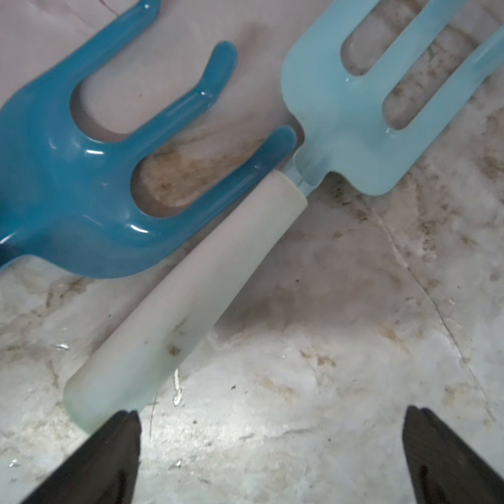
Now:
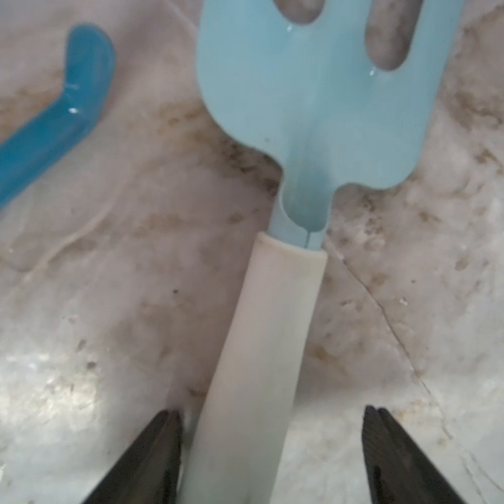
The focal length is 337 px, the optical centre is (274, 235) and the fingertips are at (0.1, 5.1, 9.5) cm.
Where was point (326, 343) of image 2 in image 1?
[395, 327]
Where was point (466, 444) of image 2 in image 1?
out of view
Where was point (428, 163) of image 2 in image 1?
[466, 203]
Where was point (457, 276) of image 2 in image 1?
[492, 285]
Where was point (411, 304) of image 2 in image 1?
[457, 304]
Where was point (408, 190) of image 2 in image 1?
[452, 221]
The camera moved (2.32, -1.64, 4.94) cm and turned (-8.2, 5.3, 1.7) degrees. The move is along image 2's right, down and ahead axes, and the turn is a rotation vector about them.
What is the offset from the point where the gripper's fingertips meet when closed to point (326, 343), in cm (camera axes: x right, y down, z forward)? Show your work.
In image 1: (395, 327)
Lens distortion: small
Without the rotation = (395, 327) rotated by (8.2, -5.3, -1.7) degrees = (360, 272)
Disparity in y = 272 − 343 = -71 px
Pixels from centre = 272 − 235 = 37 px
Depth = (focal length × move down − pixels from centre × move ahead) ÷ disparity = (337 × (-1.64) − 37 × 4.94) ÷ (-71) = (-552.68 − 182.78) ÷ (-71) = -735.46 ÷ (-71) = 10.4 cm
Right of the camera ≈ 1.6 cm
Down from the camera ≈ 3.1 cm
Offset = (right, down, depth) − fingertips = (1.6, 3.1, 10.4) − (0.1, 5.1, 9.5) = (1.5, -2.0, 0.9) cm
Would the fingertips close on that exact spot? no
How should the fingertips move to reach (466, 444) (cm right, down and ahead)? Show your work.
In image 1: out of view, so can't triangulate
Depth by eye ≈ 12.6 cm
Right of the camera ≈ 7.2 cm
Down from the camera ≈ 7.3 cm
Offset = (right, down, depth) − fingertips = (7.2, 7.3, 12.6) − (0.1, 5.1, 9.5) = (7.1, 2.2, 3.1) cm
Would the fingertips close on that exact spot? no
